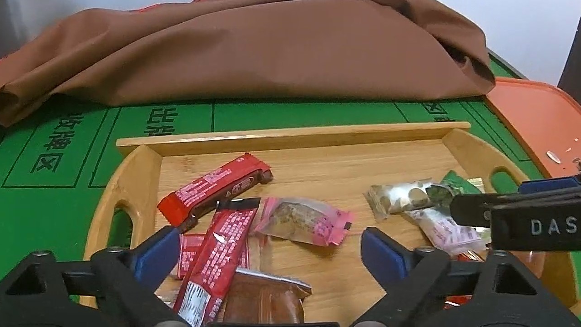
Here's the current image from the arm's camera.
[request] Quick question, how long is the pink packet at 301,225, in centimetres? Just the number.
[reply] 6.3
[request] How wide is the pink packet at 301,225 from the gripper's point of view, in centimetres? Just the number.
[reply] 3.0
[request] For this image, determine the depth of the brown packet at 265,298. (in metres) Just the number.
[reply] 0.181
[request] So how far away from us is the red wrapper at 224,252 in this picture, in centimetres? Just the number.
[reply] 20.3
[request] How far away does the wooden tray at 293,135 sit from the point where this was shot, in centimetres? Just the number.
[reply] 31.1
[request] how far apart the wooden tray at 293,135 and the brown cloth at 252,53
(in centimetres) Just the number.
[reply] 13.0
